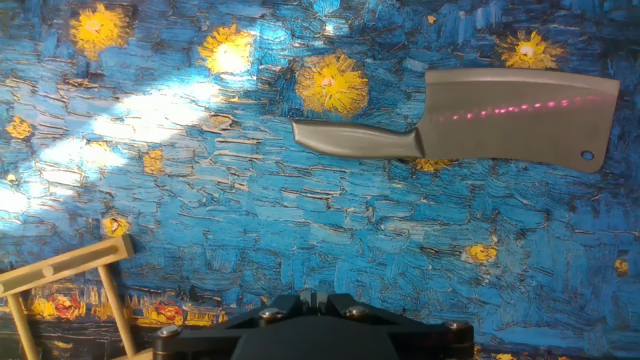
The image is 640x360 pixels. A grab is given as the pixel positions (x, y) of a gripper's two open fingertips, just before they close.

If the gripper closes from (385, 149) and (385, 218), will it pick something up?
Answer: No

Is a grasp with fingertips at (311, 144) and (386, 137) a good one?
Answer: No

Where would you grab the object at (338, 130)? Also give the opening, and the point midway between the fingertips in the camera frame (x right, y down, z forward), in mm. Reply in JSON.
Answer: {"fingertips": [[355, 170], [359, 112]], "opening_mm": 54, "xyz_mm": [32, -32, 418]}

